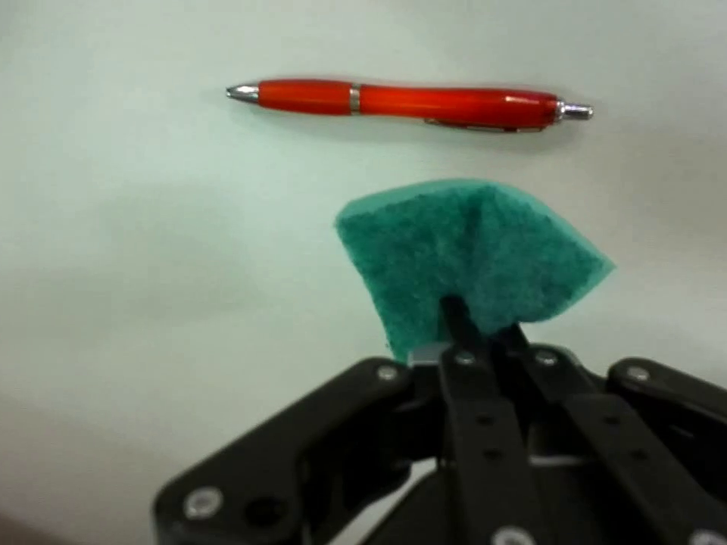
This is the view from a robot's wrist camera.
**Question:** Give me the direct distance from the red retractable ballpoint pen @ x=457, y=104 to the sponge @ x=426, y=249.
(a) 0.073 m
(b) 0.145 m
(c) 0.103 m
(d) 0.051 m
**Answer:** (a)

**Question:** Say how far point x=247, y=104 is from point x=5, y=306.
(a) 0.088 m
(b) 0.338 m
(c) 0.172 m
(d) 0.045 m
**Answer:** (c)

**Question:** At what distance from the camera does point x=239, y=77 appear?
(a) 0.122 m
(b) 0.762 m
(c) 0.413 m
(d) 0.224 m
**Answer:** (d)

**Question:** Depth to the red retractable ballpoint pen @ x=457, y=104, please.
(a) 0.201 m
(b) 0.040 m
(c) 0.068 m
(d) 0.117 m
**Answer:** (a)

